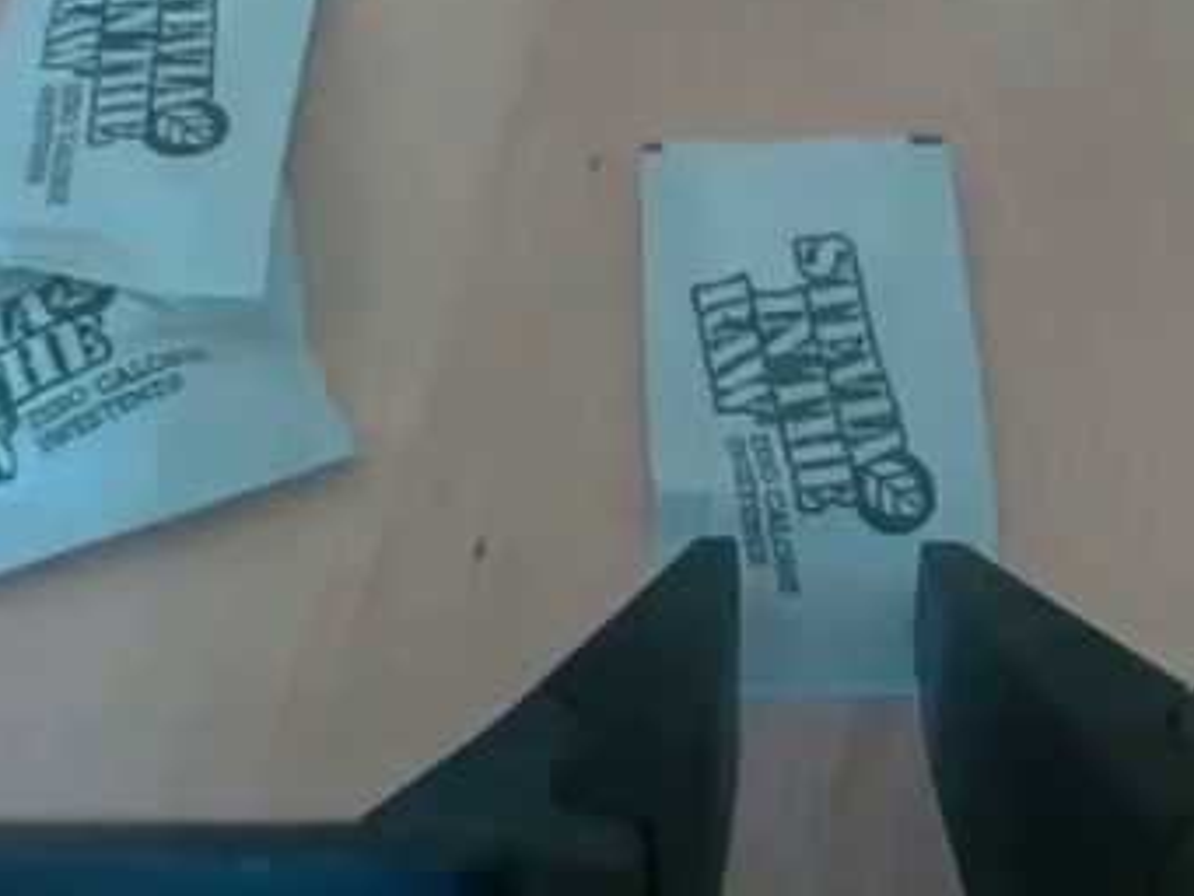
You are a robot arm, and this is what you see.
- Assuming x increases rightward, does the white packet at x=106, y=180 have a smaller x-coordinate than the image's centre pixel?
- Yes
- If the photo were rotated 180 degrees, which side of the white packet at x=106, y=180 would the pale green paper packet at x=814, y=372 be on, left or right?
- Left
